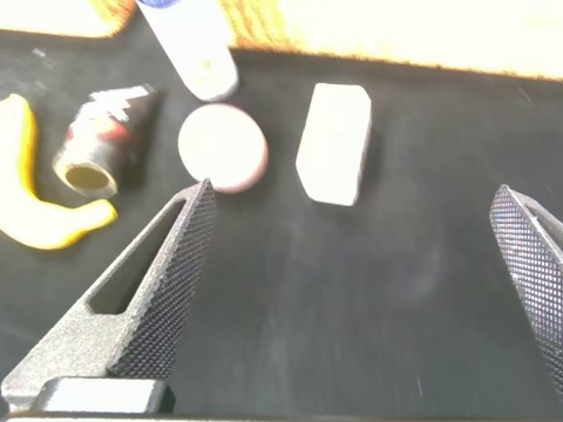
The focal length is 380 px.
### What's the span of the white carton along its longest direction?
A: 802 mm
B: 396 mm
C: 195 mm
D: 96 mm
D

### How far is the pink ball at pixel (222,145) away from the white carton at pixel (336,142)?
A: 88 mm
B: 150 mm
A

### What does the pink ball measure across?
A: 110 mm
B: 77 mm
B

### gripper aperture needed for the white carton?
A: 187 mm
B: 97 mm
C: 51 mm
C

